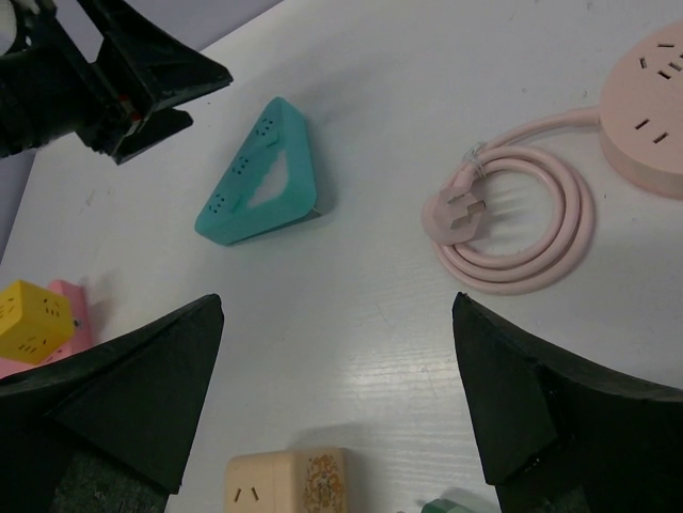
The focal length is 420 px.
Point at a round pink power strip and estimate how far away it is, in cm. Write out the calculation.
Location: (641, 102)
Opposite edges: (641, 42), (641, 187)
Apparent size = 187 - 42 = 145 px
Actual size ≈ 8.5 cm
Depth = focal length · actual size / apparent size = 420 · 8.5 / 145 = 24.6 cm
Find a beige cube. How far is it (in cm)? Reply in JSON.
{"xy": [292, 481], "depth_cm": 23.5}
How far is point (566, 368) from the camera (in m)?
0.08
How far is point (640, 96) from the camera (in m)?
0.23
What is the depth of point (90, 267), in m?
0.54
